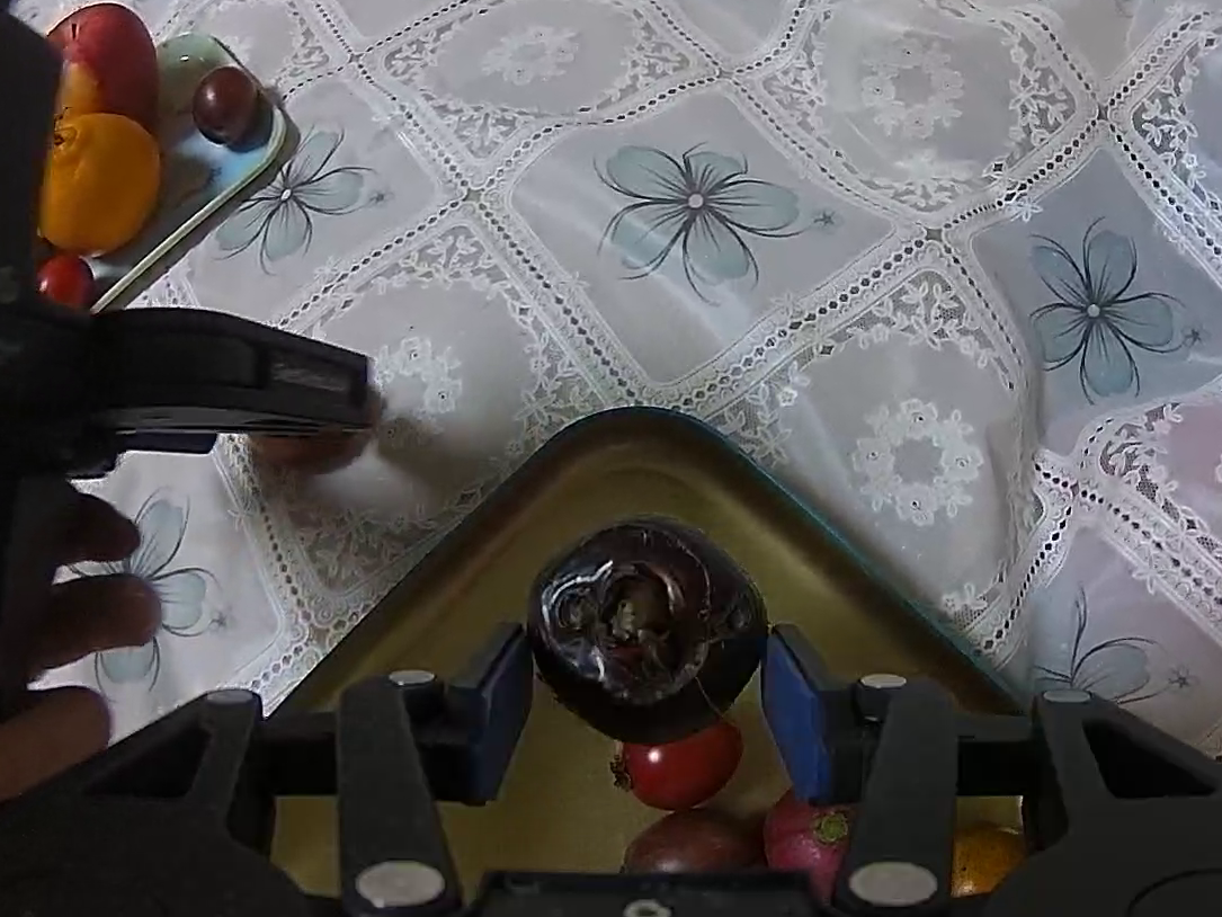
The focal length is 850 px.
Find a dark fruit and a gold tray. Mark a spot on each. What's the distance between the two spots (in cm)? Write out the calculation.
Dark fruit: pixel (645, 643), depth ≈ 13.1 cm
Gold tray: pixel (452, 590), depth ≈ 26.1 cm
Difference in the image plane ≈ 6.4 cm
Depth difference = 26.1 - 13.1 = 13.0 cm
Distance = √(difference in the image plane² + depth difference²) = √(6.4² + 13.0²) = 14.5 cm
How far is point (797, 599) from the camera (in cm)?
26.2
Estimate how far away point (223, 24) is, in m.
0.388
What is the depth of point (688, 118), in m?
0.340
